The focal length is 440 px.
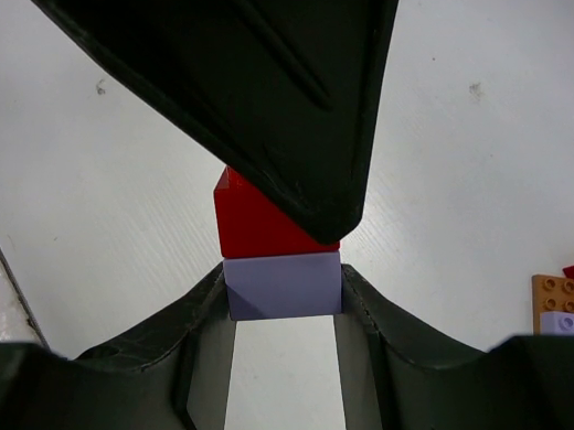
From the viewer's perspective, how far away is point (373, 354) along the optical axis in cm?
7.8

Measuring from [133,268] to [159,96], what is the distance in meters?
0.300

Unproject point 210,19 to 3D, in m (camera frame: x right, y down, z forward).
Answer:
(-0.014, -0.035, 0.077)

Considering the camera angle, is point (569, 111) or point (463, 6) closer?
point (569, 111)

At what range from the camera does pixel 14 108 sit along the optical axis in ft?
1.288

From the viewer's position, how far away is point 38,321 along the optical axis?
0.339 metres

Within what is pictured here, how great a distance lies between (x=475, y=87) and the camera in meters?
0.416

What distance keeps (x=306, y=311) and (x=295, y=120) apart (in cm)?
5.5

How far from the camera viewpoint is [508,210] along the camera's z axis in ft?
1.246

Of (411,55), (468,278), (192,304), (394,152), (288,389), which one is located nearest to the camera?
(192,304)

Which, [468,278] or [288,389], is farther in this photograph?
[468,278]

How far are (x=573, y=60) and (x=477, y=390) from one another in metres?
0.501

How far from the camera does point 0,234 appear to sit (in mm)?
358

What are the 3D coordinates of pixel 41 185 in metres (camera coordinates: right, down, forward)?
(-0.212, -0.025, 0.372)

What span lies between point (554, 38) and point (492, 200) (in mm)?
198

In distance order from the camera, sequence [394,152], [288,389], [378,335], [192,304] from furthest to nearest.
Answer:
[394,152], [288,389], [192,304], [378,335]

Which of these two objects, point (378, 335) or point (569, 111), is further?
point (569, 111)

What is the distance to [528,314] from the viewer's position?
13.91 inches

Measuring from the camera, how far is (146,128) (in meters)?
0.391

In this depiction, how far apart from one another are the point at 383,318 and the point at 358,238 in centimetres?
27.7

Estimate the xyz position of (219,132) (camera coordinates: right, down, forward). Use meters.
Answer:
(-0.014, -0.017, 0.089)

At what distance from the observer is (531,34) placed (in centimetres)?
43.7

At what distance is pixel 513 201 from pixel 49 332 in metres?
0.402
